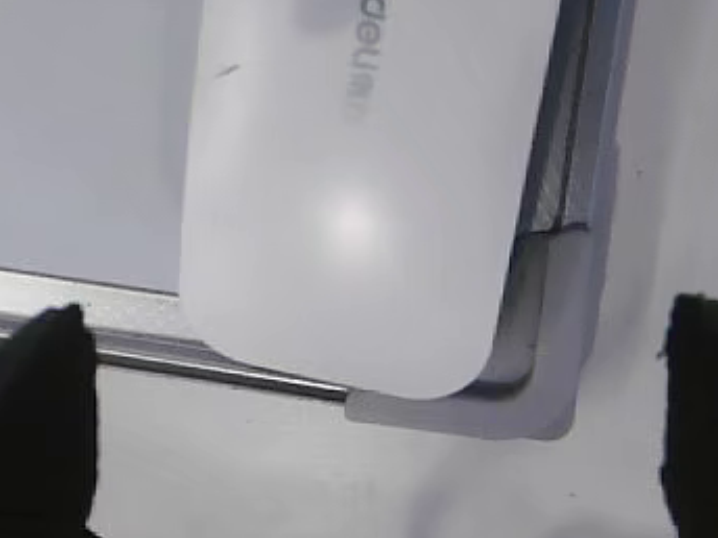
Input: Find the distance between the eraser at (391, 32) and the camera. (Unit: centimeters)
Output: ~17.0 cm
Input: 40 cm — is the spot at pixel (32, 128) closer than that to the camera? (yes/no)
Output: Yes
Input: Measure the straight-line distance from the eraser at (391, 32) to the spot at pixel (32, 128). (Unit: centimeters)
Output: ~9.7 cm
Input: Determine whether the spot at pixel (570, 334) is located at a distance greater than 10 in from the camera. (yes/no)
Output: No
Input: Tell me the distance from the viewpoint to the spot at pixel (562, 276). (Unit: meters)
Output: ~0.204 m
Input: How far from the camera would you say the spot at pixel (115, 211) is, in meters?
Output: ~0.230 m
